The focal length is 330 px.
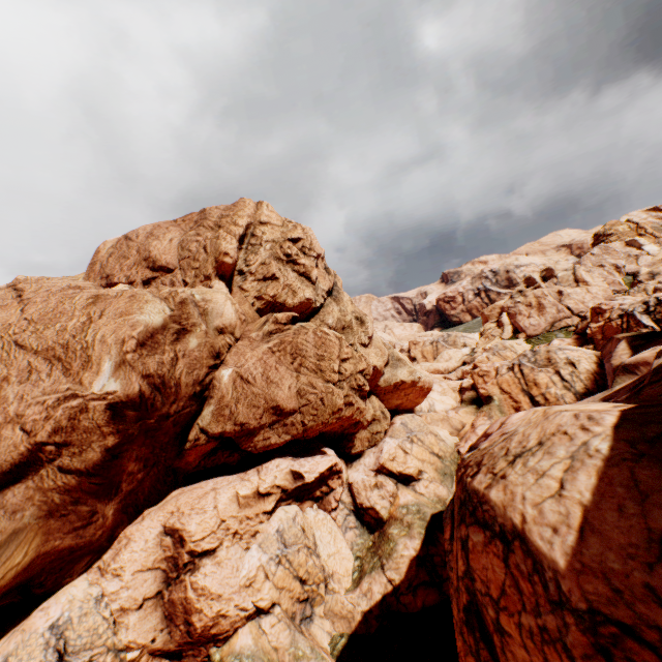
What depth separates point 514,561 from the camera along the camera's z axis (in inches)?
320

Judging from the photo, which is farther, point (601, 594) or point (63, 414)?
point (63, 414)

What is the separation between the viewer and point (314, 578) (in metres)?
22.0

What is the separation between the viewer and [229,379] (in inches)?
898

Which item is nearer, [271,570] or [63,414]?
[63,414]

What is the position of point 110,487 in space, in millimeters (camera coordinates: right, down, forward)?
(-11634, 8256, 17438)

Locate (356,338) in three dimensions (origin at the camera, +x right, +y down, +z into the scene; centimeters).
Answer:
(232, 71, 3031)

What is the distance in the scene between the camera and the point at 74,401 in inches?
583

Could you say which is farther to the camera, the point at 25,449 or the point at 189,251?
the point at 189,251

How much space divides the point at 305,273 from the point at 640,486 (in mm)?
26554

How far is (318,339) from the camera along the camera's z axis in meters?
26.2

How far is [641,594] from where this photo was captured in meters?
5.79

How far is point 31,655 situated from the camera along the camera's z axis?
14195 mm

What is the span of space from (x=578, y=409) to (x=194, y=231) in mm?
30035

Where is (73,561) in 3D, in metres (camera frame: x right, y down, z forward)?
(-12.91, 11.56, 16.62)

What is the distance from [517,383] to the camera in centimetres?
3462

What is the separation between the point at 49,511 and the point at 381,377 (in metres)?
24.4

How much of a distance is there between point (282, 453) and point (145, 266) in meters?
19.6

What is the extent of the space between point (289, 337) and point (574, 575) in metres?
21.3

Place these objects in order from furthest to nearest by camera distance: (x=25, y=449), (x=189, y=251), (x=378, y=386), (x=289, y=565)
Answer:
(x=378, y=386)
(x=189, y=251)
(x=289, y=565)
(x=25, y=449)

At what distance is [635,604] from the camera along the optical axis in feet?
19.1

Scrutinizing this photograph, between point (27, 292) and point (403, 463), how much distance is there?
28368mm

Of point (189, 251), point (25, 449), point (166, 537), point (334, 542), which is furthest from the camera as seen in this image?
point (189, 251)
